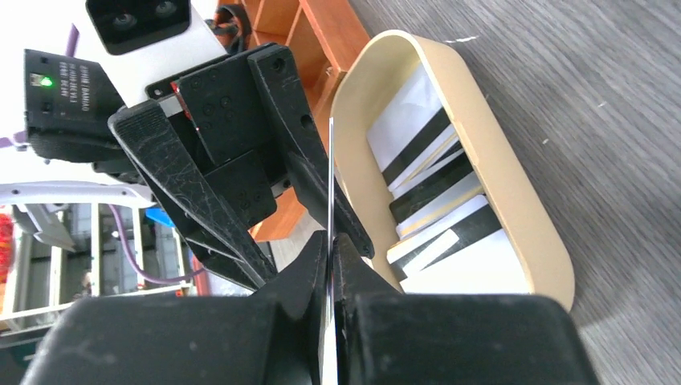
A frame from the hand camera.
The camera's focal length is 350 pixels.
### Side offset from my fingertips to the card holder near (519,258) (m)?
For the fingers to line up with the card holder near (519,258), the hand should shift 0.076 meters right.

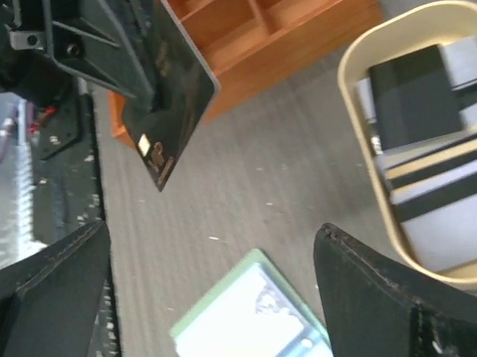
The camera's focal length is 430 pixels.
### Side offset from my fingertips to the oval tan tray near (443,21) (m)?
For the fingers to line up with the oval tan tray near (443,21), the hand should shift 0.165 meters right.

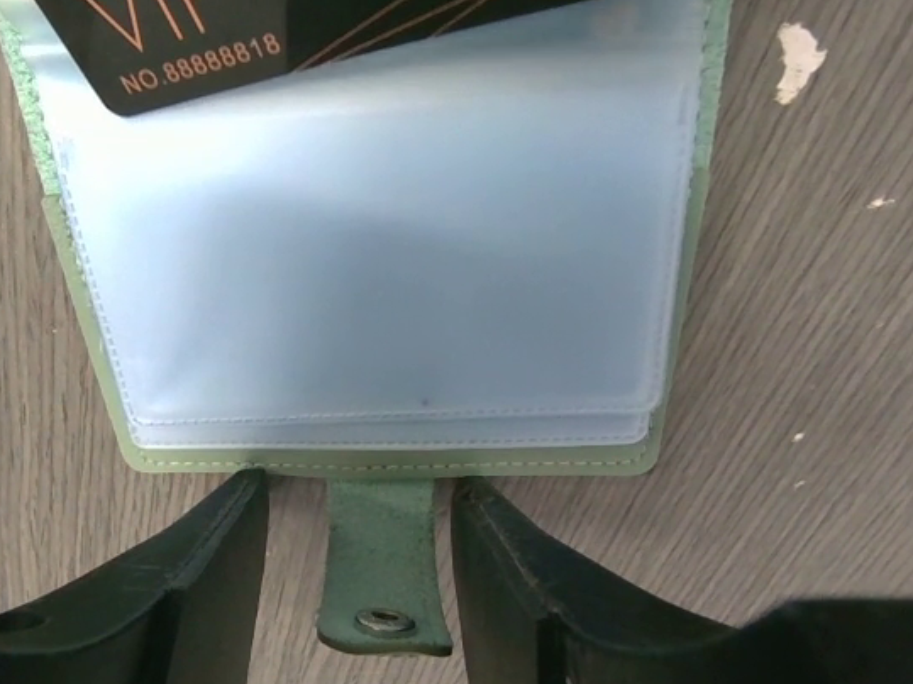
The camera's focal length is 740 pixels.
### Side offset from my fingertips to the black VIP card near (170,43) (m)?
For the fingers to line up with the black VIP card near (170,43), the hand should shift 0.024 meters left.

